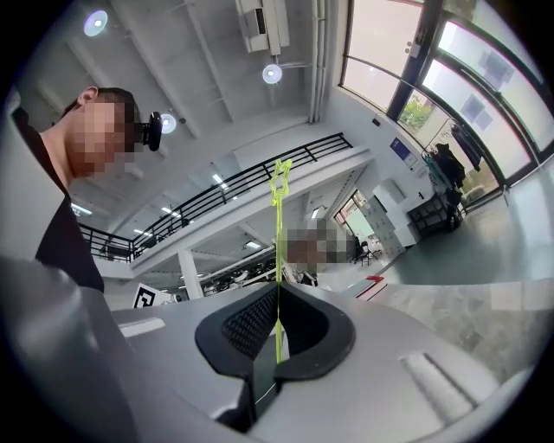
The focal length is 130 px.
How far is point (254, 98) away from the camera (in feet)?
11.249

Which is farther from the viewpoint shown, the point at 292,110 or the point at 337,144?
the point at 292,110

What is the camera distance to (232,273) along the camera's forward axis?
2.710m

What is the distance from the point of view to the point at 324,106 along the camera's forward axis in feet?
11.212

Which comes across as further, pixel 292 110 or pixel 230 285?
pixel 292 110

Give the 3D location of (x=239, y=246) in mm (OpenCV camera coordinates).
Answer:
(-1590, 1151, 5125)

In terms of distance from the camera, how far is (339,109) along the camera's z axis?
294.8 cm

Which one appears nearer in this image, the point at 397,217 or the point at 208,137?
the point at 397,217

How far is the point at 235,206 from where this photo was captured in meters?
2.735

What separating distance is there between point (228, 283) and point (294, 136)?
450.0 cm

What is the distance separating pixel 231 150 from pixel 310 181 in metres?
2.779

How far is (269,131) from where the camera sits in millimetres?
3856

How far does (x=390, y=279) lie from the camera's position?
178.7 cm

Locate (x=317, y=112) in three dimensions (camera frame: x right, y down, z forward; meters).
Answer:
(1.286, -3.492, 3.565)

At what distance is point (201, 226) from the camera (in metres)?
2.699

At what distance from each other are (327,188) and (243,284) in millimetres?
3588

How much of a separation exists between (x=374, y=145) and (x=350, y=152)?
0.677 m
